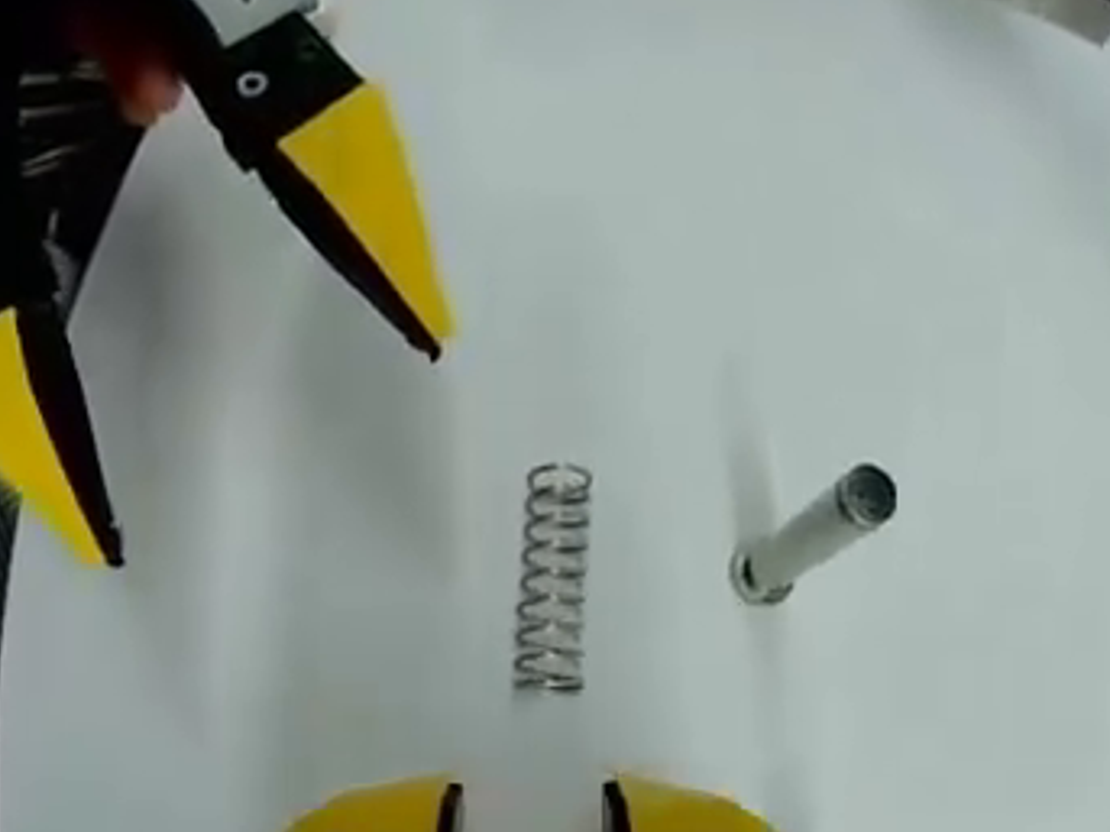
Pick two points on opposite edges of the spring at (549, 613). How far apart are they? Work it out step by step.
Physical size ~ 5.7 cm
Edge pixels: (546, 694), (556, 465)
Size in the image = sqrt((556 - 546)**2 + (694 - 465)**2) = 229 px
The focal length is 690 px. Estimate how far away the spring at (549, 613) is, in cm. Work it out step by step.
Depth = focal length * physical size / size in the image = 690 * 5.7 / 229 = 17.2 cm
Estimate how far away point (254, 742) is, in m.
0.15
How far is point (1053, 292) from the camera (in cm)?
20.3
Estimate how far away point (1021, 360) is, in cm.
19.0
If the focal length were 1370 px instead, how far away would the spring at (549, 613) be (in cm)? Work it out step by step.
Depth = focal length * physical size / size in the image = 1370 * 5.7 / 229 = 34.1 cm
